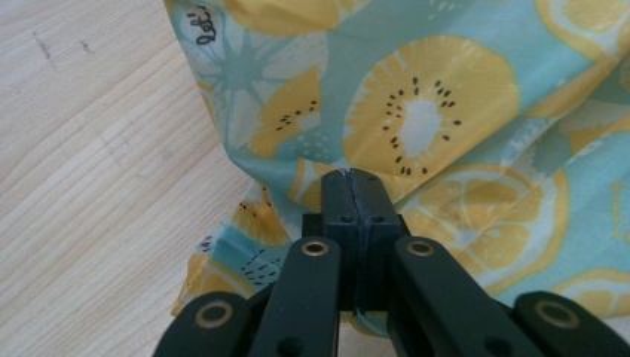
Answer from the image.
Of the surface at (116, 231) and the surface at (511, 250), the more remote from the camera is the surface at (116, 231).
Depth comparison of the surface at (519, 95) and the surface at (403, 301): the farther is the surface at (519, 95).
Subtracting the depth of the surface at (543, 322) from that of the surface at (82, 81) gives 0.128 meters.
The camera's distance to the surface at (161, 18) comes out to 0.194 meters.
Measured point to point, the surface at (543, 322) and the surface at (161, 18) are 0.228 meters apart.
